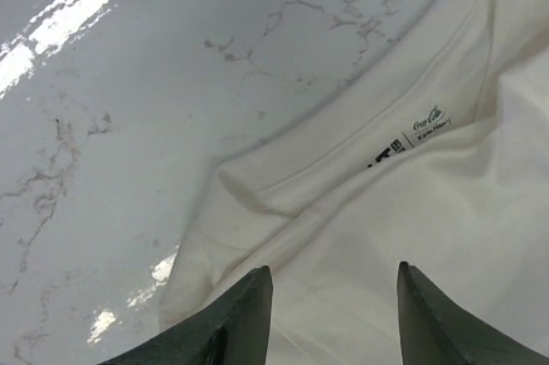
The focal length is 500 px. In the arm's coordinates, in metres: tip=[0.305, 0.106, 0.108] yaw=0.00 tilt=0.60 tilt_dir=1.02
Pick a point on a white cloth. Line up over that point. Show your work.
White cloth: pixel (524, 193)
Spot straight below the gripper: (266, 187)
Error right in the image ≈ 0.129 m
Error up in the image ≈ -0.011 m
Image right, in the arm's axes = (cos(yaw), sin(yaw)) = (cos(0.00), sin(0.00)) = (1.000, 0.000)
Image up, in the arm's axes = (-sin(yaw), cos(yaw)) = (0.000, 1.000)
Move = error right × image right + error up × image up = 0.129 × (1.000, 0.000) + (-0.011) × (0.000, 1.000) = (0.129, -0.011) m
New position = tip + move = (0.305, 0.106) + (0.129, -0.011) = (0.434, 0.095) m
Length of the move = √(0.129² + (-0.011)²) = 0.129 m
Already lined up (within 0.02 m)? 0.129 ≥ 0.02, so no
